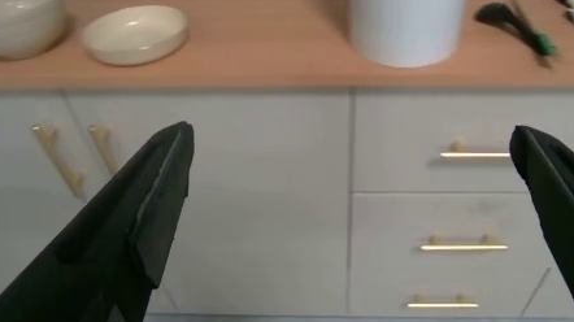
Could you check if point <479, 113> is closer to the camera than 1 meter? Answer yes or no. Answer: yes
how far between point <13, 21> and point <430, 316> Answer: 0.965 meters
distance from camera to point <59, 269>? Answer: 0.089 meters
Who's farther from the camera here, point <13, 21> or point <53, 160>? Answer: point <53, 160>
How far from the camera would you say point <430, 316> is? Answer: 0.983 meters
If I drew a straight line from point <53, 160> to point <479, 113>, how long would it be? Answer: 0.600 meters
between point <5, 0> and point <277, 305> which is further from camera Answer: point <277, 305>
